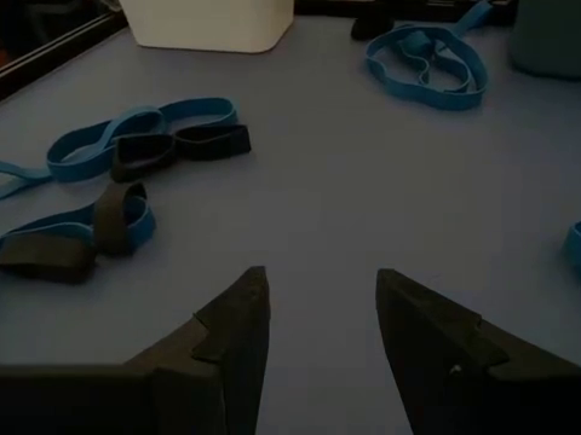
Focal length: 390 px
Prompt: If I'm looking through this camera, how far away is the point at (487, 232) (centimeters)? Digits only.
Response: 23.3

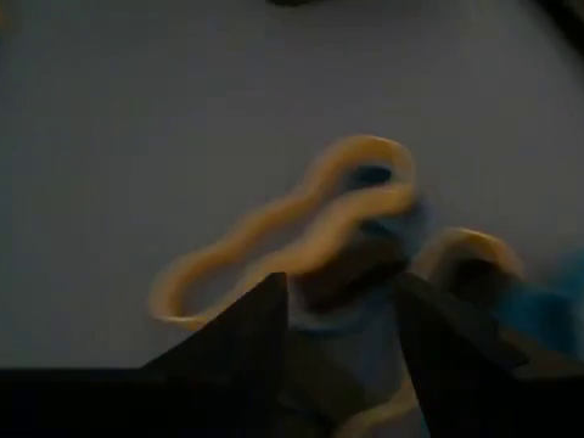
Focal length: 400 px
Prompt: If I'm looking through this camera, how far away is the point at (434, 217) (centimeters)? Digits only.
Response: 22.2

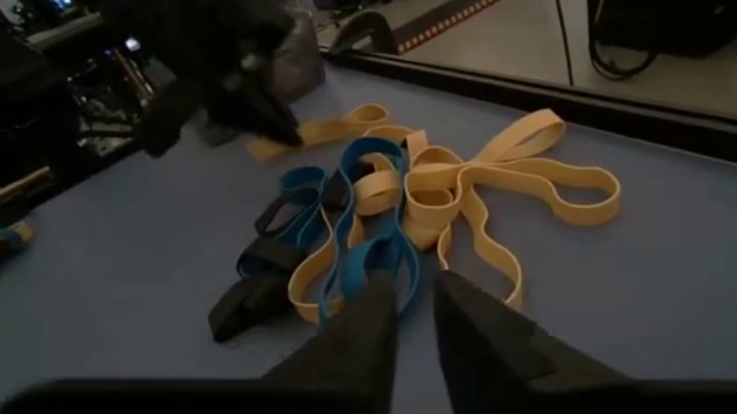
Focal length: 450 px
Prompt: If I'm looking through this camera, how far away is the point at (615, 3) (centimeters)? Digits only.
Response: 204.0

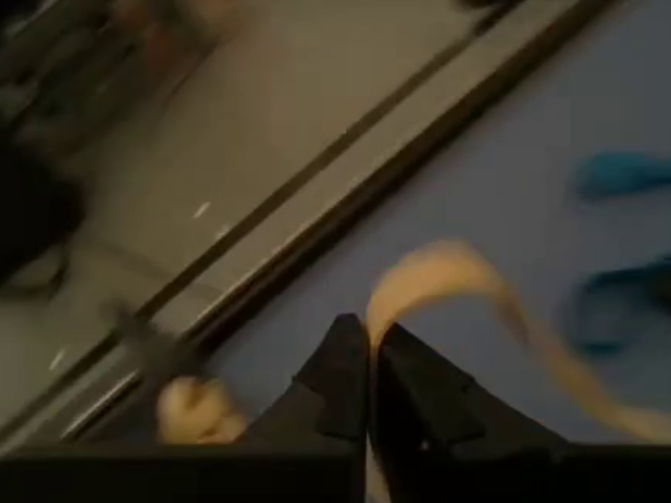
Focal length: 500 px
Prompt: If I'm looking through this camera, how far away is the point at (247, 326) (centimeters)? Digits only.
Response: 39.7

